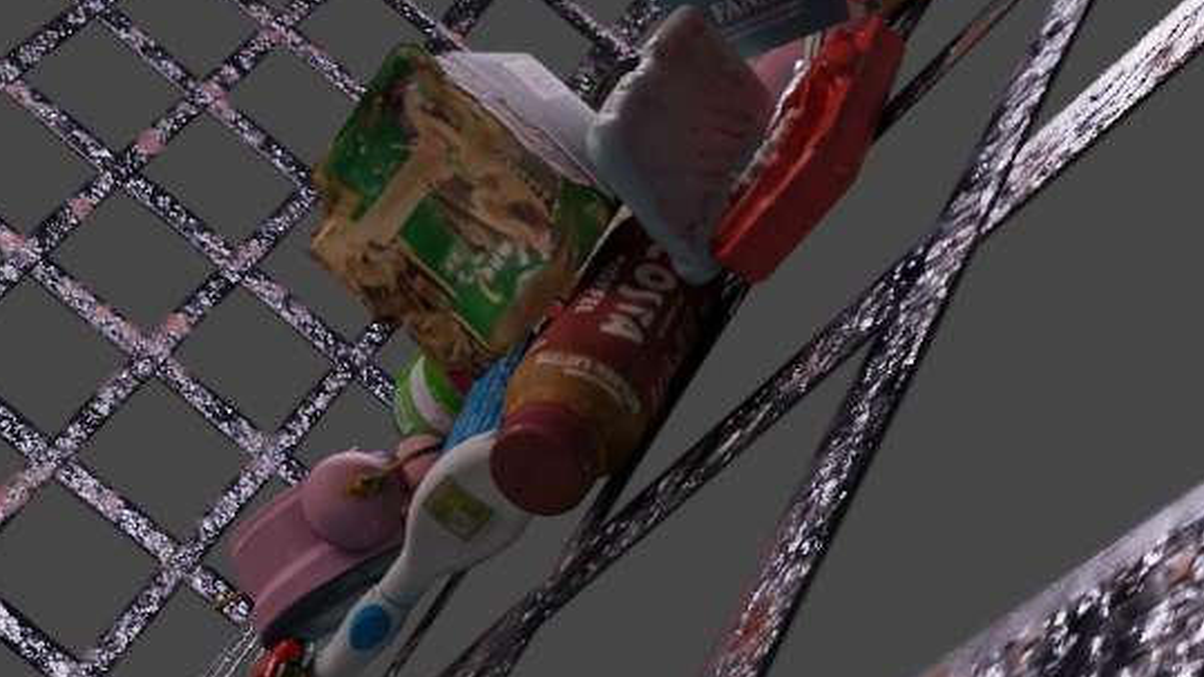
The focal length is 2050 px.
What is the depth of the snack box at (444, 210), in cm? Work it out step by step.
Edges: (555, 76), (371, 315)
Real span ≈ 13.1 cm
Span in the image = √((555 - 371)² + (315 - 76)²) = 302 px
Depth = focal length × real span / span in the image = 2050 × 13.1 / 302 = 88.9 cm
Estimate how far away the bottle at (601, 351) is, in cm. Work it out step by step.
Edges: (666, 255), (500, 494)
Real span ≈ 11.8 cm
Span in the image = √((666 - 500)² + (494 - 255)²) = 291 px
Depth = focal length × real span / span in the image = 2050 × 11.8 / 291 = 83.1 cm
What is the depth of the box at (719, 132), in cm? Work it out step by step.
Edges: (584, 136), (876, 136)
Real span ≈ 12.7 cm
Span in the image = 876 - 584 = 292 px
Depth = focal length × real span / span in the image = 2050 × 12.7 / 292 = 89.2 cm
